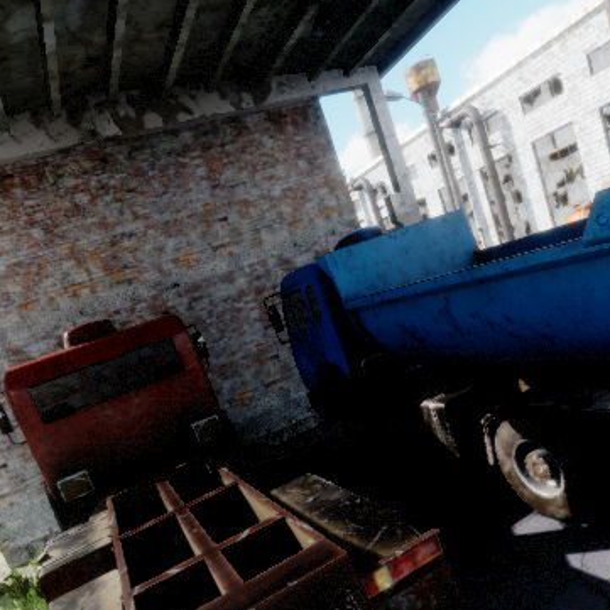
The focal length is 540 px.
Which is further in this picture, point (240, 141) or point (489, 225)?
point (489, 225)

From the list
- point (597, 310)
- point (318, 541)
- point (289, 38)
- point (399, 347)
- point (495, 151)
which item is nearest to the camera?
point (318, 541)

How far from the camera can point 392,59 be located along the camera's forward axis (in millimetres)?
14118

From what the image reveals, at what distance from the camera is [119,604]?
13.7 feet

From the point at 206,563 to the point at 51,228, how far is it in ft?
32.7

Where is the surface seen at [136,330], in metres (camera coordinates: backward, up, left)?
(-8.76, -0.47, 2.68)

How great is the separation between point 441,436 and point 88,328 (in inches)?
227

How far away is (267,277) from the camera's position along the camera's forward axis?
45.0ft

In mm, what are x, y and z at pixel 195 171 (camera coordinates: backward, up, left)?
(-13366, 2961, 2527)

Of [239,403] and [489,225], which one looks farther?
[489,225]

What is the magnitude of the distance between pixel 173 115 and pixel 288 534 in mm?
10498

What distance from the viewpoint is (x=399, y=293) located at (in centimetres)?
702

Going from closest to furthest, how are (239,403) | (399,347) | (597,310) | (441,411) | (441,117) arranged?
(597,310) < (441,411) < (399,347) < (239,403) < (441,117)

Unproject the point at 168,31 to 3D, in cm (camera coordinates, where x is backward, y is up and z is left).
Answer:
(-1071, 475, 242)

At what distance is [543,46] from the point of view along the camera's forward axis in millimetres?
30449

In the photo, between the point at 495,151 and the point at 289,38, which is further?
the point at 495,151

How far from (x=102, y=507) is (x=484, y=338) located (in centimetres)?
571

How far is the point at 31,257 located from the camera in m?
11.8

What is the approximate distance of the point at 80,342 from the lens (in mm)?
8751

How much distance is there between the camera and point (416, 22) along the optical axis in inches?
514

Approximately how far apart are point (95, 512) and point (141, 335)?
9.14 ft

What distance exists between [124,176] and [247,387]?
18.0 ft

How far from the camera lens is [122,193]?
12.7 metres
